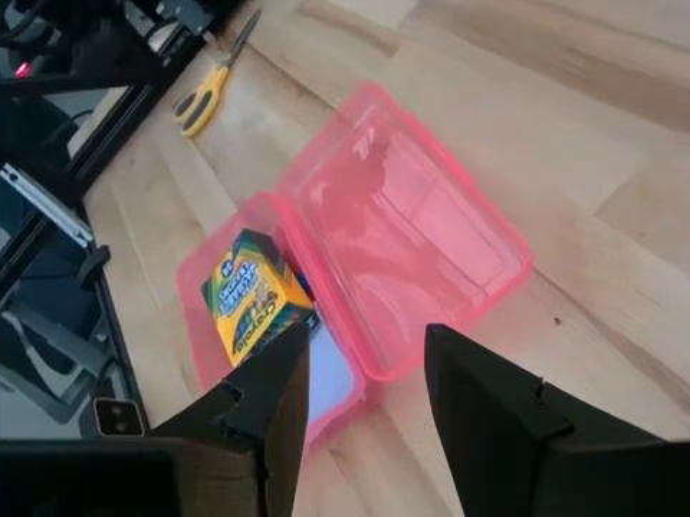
The photo places the yellow-green crayon box at (255, 293) at a depth of 361 mm.
The distance between the lens and the spot at pixel (194, 109) is 606 mm.
Going straight from the yellow-green crayon box at (255, 293) to the spot at pixel (121, 422) covers 183 mm.
